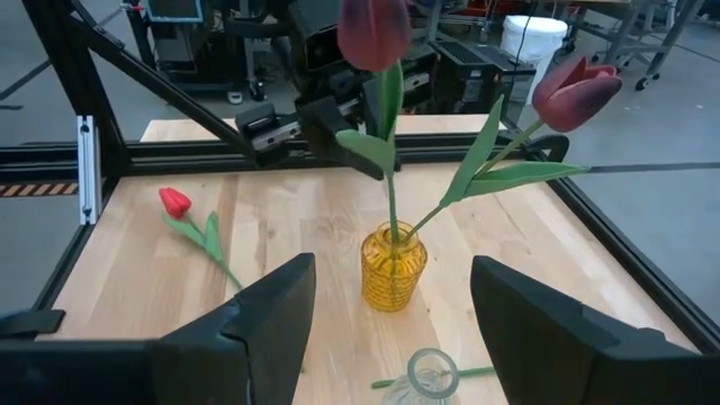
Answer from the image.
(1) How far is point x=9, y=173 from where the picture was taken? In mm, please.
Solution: 546
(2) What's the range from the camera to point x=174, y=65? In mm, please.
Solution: 2514
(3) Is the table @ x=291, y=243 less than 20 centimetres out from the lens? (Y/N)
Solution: N
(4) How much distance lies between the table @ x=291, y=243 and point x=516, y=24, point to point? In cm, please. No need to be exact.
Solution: 271
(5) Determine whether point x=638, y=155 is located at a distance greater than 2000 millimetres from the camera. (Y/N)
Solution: Y
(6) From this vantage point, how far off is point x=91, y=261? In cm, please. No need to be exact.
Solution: 45
